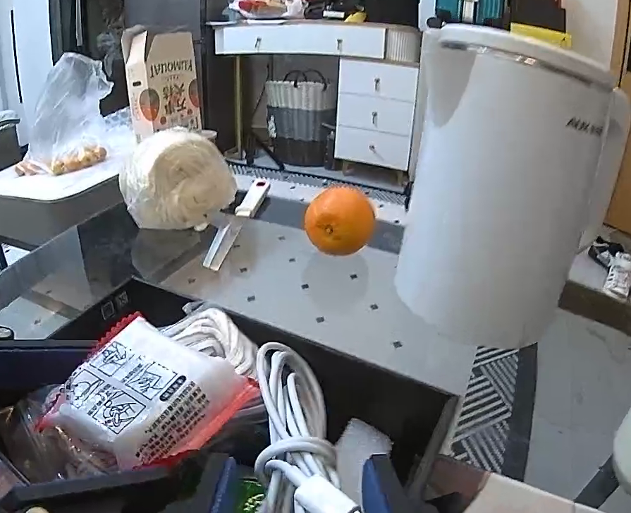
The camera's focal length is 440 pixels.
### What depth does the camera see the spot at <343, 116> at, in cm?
189.3 cm

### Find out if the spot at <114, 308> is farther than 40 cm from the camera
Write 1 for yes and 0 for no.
0

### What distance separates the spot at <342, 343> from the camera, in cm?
30.0 cm

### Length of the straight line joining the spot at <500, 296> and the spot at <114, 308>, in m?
0.253 m

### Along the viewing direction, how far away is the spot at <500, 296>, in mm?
293 mm

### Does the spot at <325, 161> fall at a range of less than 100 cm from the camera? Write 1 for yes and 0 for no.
0

